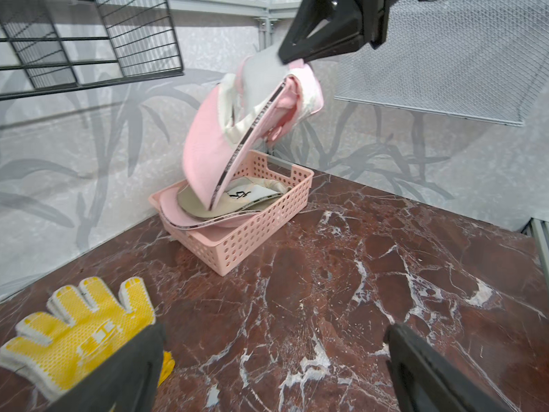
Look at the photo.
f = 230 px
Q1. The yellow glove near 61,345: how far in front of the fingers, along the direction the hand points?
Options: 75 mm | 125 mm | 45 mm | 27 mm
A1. 125 mm

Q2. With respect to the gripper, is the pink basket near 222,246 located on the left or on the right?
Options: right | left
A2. left

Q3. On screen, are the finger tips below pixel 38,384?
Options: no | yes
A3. no

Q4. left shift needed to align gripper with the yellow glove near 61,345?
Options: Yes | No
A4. Yes

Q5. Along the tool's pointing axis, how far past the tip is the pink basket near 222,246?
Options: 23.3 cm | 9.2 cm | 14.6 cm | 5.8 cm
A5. 23.3 cm

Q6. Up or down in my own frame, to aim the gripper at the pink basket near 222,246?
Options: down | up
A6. down

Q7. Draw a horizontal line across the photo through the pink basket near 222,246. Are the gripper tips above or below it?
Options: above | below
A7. below

